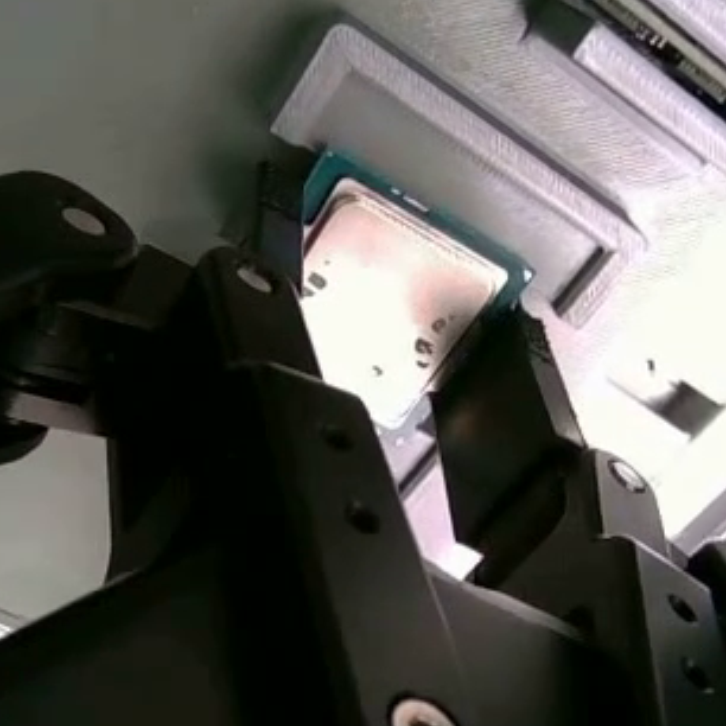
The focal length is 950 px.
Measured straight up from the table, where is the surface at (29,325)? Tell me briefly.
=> It's 5.4cm up.
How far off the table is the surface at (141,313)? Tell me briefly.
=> It's 4.8cm up.
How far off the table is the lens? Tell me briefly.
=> It's 15.1cm up.
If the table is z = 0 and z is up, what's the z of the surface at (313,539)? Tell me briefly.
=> It's 9.0cm up.
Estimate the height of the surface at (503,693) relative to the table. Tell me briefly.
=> Its height is 9.3cm.
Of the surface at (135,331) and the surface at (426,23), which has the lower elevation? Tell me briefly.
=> It's the surface at (426,23).
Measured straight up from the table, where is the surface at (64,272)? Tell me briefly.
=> It's 5.3cm up.
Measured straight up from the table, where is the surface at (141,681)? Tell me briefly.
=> It's 10.2cm up.
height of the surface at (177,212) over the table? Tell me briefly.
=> Its height is 0.0cm.
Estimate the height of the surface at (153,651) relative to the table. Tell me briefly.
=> It's 9.8cm up.
